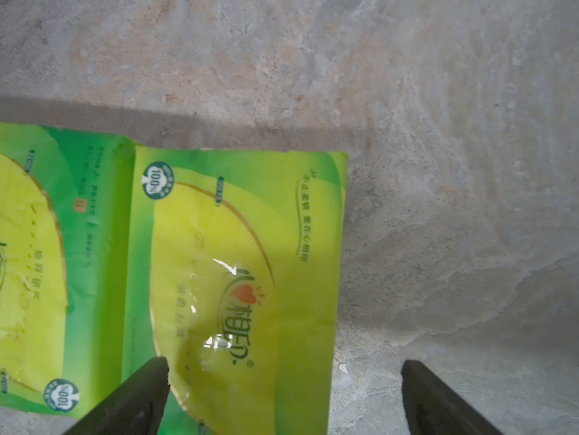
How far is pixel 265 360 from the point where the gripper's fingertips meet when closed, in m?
0.009

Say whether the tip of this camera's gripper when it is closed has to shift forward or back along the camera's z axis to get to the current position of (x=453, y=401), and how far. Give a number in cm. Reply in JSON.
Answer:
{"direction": "back", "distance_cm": 2.3}

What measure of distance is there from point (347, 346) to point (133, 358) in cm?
12.4

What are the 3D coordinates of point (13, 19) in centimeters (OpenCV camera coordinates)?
(-21.8, -14.5, 19.3)

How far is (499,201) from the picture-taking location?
0.519 feet

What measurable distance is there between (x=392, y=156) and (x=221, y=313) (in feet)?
0.453

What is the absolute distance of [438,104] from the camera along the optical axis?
0.538 ft

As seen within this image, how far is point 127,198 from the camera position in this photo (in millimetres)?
114

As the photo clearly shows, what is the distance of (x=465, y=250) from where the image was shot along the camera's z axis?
158mm

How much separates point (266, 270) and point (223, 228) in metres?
0.024

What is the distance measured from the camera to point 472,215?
0.521 ft

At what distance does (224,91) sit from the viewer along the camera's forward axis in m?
0.176

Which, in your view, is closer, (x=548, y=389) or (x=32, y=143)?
(x=32, y=143)

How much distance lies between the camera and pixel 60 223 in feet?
0.365

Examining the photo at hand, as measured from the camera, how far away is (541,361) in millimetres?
151

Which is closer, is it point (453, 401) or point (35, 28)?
point (453, 401)

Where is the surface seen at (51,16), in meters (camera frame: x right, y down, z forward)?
(-0.184, -0.144, 0.190)

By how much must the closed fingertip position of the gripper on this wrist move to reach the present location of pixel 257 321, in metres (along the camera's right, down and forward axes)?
(-0.011, -0.016, 0.004)

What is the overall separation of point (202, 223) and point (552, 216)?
0.677 ft

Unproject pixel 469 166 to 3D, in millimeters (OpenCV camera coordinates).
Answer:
(114, -30, 161)

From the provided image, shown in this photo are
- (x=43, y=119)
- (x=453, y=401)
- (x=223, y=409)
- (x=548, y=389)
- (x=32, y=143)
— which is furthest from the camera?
(x=43, y=119)

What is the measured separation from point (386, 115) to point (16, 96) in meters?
0.281

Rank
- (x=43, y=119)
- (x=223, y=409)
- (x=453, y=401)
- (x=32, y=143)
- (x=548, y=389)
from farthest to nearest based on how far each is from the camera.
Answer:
(x=43, y=119) > (x=548, y=389) > (x=32, y=143) > (x=223, y=409) > (x=453, y=401)

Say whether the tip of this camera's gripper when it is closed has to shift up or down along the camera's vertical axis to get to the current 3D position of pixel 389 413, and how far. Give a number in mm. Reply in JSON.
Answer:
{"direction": "down", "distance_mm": 64}

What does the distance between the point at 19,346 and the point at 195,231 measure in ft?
0.342

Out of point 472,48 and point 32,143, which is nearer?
point 32,143

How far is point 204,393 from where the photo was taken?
97 millimetres
